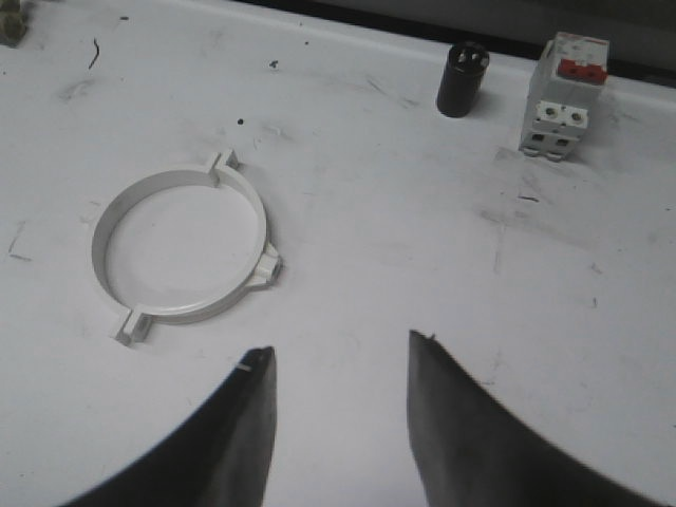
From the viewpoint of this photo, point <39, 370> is 34.1 centimeters away.
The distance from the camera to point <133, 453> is 31.9 centimeters.
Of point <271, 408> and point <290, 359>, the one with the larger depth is point <290, 359>.
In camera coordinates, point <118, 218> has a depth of 38.5 centimeters.
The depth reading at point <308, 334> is 35.0 centimeters.
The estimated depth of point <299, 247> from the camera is 37.7 centimeters.
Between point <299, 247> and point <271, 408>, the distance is 27.4 centimeters.
